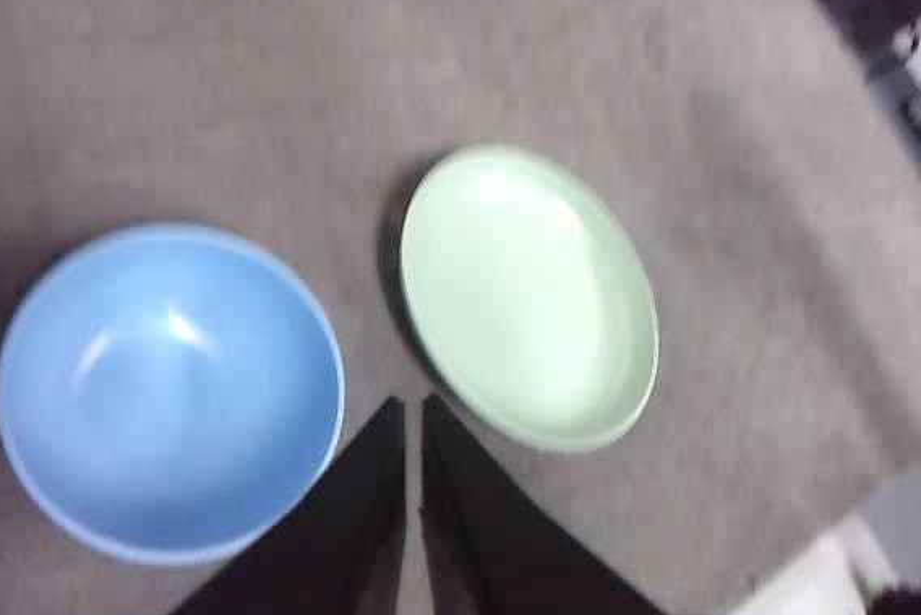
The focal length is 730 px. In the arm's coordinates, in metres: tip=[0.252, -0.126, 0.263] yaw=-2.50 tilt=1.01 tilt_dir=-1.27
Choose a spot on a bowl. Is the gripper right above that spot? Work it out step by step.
Bowl: pixel (169, 385)
Spot straight below the gripper: (138, 596)
Offset right in the image: about -0.005 m, after correcting for the viewing angle (in raw pixels, the point is right of the landing spot)
Offset up in the image: about 0.089 m
Image right, in the arm's axes = (cos(yaw), sin(yaw)) = (cos(-2.50), sin(-2.50)) = (-0.801, -0.598)
Image up, in the arm's axes = (-sin(yaw), cos(yaw)) = (0.598, -0.801)
Move = offset right * image right + offset up * image up = -0.005 * (-0.801, -0.598) + 0.089 * (0.598, -0.801) = (0.057, -0.068) m
Target = tip + move = (0.252, -0.126) + (0.057, -0.068) = (0.309, -0.194) m
Distance to move = sqrt(0.057^2 + (-0.068)^2) = 0.089 m
Lined up (within 0.02 m)? 0.089 >= 0.02, so no
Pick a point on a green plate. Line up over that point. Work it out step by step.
Green plate: pixel (526, 284)
Spot straight below the gripper: (138, 596)
Offset right in the image: about 0.204 m
Offset up in the image: about 0.192 m
Image right, in the arm's axes = (cos(yaw), sin(yaw)) = (cos(-2.50), sin(-2.50)) = (-0.801, -0.598)
Image up, in the arm's axes = (-sin(yaw), cos(yaw)) = (0.598, -0.801)
Move = offset right * image right + offset up * image up = 0.204 * (-0.801, -0.598) + 0.192 * (0.598, -0.801) = (-0.049, -0.276) m
Target = tip + move = (0.252, -0.126) + (-0.049, -0.276) = (0.203, -0.402) m
Distance to move = sqrt((-0.049)^2 + (-0.276)^2) = 0.280 m
Already lined up (within 0.02 m)? 0.280 >= 0.02, so no
